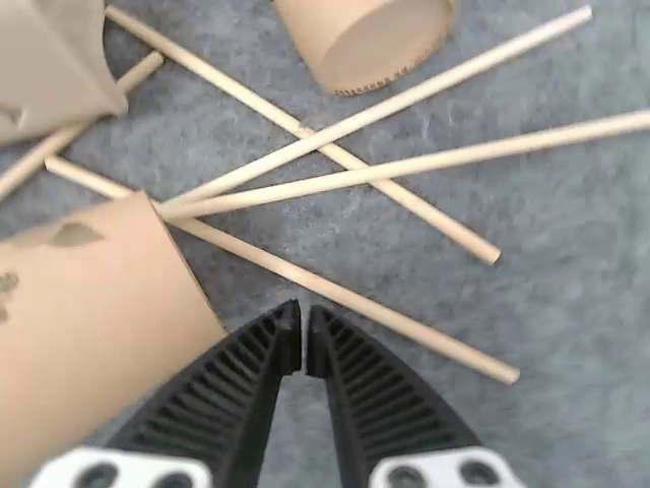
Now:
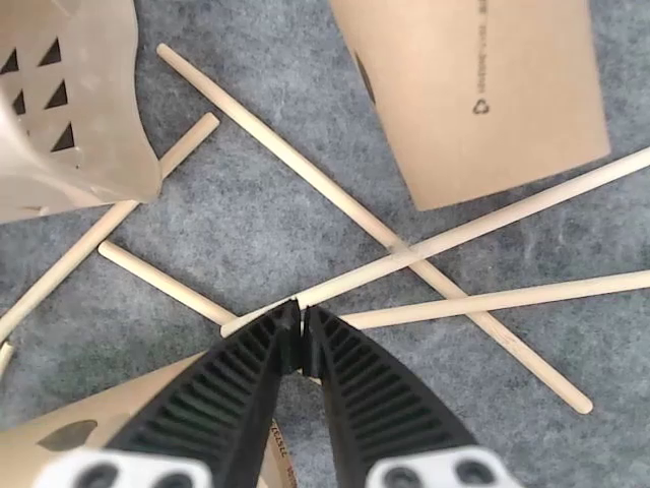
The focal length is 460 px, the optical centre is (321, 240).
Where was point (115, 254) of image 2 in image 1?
[60, 165]
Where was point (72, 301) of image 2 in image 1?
[19, 216]
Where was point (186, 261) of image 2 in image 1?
[126, 171]
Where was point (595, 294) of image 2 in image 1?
[486, 161]
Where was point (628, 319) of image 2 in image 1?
[521, 185]
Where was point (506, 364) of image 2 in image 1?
[421, 231]
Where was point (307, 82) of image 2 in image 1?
[230, 28]
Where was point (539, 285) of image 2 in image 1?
[438, 161]
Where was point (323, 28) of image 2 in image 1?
out of view
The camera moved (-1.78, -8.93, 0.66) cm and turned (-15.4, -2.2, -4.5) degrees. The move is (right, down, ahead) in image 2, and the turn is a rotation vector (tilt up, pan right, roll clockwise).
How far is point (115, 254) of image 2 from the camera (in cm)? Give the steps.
Same point in image 1: (60, 165)
Lens distortion: small
Corrected for the turn = (60, 165) rotated by (15.4, 2.2, 4.5) degrees = (73, 10)
Shift in y = 10 - 254 = -244 px
Pixels from centre = 10 - 240 = -230 px
Depth = (focal length * move down - pixels from centre * move ahead) / shift = (460 * (-8.93) - (-230) * 0.66) / (-244) = (-4107.8 - (-151.8)) / (-244) = -3956 / (-244) = 16.2 cm
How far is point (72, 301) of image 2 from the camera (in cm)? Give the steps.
Same point in image 1: (19, 216)
Lens distortion: small
Corrected for the turn = (19, 216) rotated by (15.4, 2.2, 4.5) degrees = (35, 65)
Shift in y = 65 - 301 = -236 px
Pixels from centre = 65 - 240 = -175 px
Depth = (focal length * move down - pixels from centre * move ahead) / shift = (460 * (-8.93) - (-175) * 0.66) / (-236) = (-4107.8 - (-115.5)) / (-236) = -3992.3 / (-236) = 16.9 cm
